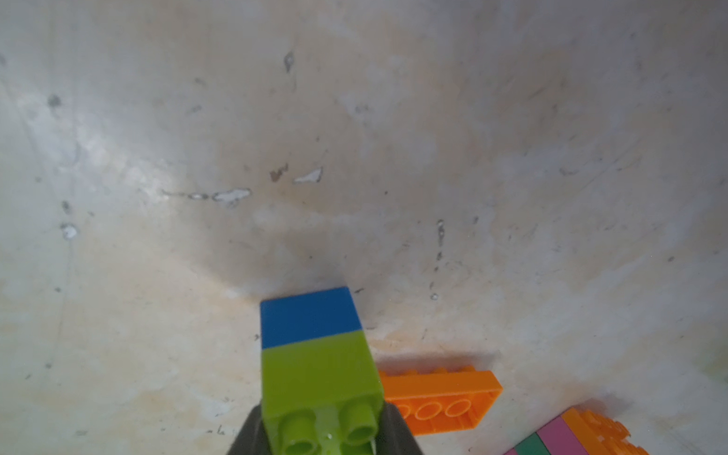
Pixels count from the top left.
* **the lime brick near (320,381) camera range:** 80 millimeters.
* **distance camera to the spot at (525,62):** 76 millimeters.
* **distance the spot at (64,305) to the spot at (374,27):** 97 millimeters.
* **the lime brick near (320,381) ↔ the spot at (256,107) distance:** 63 millimeters.
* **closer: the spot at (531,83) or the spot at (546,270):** The spot at (531,83).
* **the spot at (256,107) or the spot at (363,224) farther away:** The spot at (363,224).
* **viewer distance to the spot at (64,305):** 72 millimeters.
